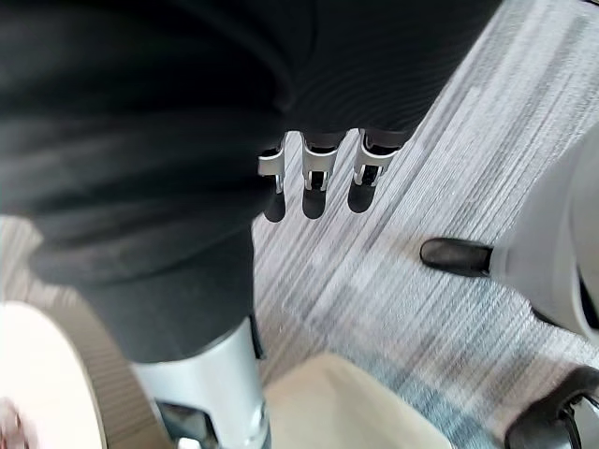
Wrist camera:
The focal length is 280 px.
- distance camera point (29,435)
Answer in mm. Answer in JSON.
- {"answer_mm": 455}
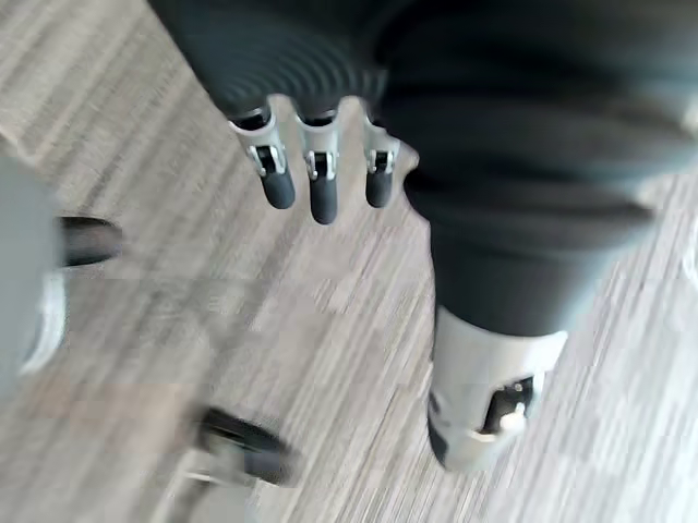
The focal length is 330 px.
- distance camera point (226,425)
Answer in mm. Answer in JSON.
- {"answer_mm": 565}
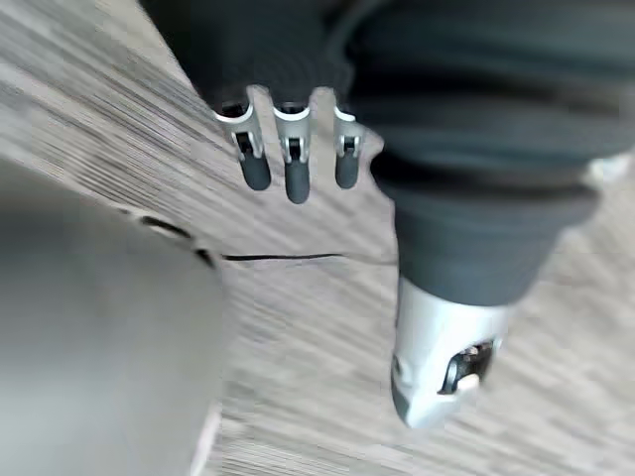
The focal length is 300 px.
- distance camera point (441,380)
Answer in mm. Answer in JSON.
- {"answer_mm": 94}
